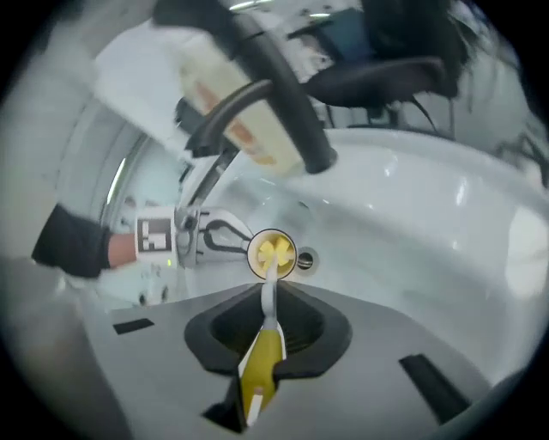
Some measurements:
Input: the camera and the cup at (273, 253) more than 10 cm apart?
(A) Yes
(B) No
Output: A
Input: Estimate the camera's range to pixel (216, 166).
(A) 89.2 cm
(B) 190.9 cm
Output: A
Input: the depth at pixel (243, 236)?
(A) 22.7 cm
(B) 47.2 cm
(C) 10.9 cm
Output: A
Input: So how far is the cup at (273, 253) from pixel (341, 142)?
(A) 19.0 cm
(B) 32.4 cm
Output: A
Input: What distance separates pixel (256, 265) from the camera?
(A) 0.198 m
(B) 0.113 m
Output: A
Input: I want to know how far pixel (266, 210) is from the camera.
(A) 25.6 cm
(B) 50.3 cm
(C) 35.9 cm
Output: C
